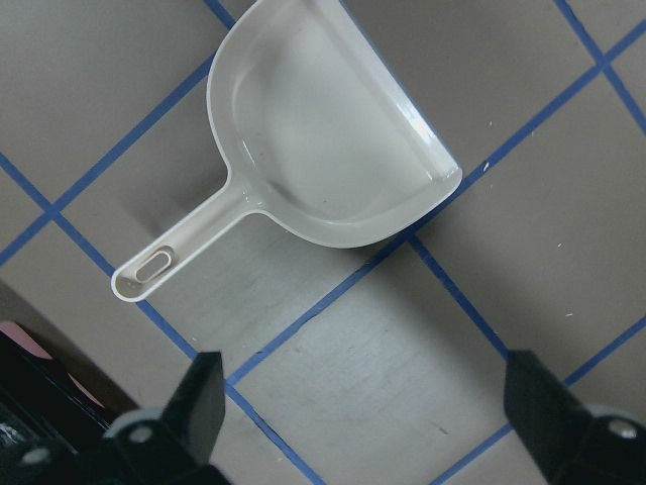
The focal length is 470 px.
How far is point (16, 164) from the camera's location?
0.430 meters

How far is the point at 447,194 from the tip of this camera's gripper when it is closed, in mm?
287

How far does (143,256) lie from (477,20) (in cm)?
35.4

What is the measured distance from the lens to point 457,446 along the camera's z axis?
509 mm

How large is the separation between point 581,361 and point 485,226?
18.4cm

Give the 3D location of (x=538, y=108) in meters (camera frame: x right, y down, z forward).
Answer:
(0.196, -0.125, 0.446)

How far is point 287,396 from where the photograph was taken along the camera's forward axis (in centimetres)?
48.7

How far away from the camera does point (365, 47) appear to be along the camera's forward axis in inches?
16.56

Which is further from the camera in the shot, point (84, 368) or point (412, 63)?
point (84, 368)

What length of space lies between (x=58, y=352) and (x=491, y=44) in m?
0.508

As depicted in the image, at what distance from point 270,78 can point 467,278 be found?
0.887 feet

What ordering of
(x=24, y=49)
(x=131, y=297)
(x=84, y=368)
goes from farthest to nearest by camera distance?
(x=84, y=368), (x=24, y=49), (x=131, y=297)

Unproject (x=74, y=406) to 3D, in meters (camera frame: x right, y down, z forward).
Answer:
(-0.236, 0.152, 0.433)

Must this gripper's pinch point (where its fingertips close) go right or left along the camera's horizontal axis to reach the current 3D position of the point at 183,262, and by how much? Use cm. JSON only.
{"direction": "left", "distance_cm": 12.6}

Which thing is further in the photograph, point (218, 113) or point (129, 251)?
point (129, 251)

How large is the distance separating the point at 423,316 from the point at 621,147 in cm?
25.3

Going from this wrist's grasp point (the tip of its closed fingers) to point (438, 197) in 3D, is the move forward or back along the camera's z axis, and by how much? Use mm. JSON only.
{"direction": "forward", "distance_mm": 266}

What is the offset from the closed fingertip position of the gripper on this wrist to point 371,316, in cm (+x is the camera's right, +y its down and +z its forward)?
(2.9, 3.7, 31.7)

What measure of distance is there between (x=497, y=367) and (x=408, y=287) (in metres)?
0.131

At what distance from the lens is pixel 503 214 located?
1.521 feet

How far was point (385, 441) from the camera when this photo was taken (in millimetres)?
503

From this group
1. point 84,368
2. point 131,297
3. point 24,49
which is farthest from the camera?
point 84,368

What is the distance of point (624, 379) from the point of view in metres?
0.505

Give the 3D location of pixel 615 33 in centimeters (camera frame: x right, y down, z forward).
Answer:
(26.4, -19.3, 43.7)

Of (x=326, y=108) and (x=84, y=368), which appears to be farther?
(x=84, y=368)

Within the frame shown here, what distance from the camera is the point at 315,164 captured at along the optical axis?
441mm

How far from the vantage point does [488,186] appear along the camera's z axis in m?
0.458
